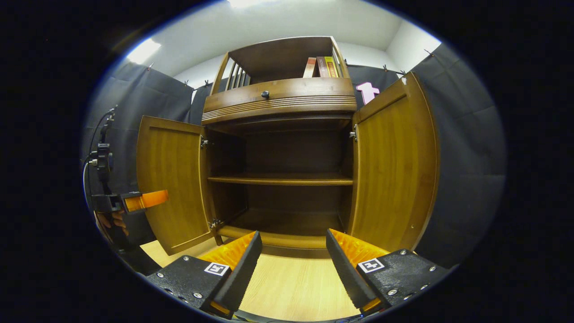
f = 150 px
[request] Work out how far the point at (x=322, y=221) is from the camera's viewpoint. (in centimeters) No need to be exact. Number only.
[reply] 68
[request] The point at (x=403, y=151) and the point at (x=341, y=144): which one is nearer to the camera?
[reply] point at (x=403, y=151)
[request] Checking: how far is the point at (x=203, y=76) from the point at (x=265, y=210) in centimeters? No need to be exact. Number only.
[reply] 171
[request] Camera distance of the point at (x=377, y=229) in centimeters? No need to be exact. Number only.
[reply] 23
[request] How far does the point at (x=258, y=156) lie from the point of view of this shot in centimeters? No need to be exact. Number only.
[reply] 85
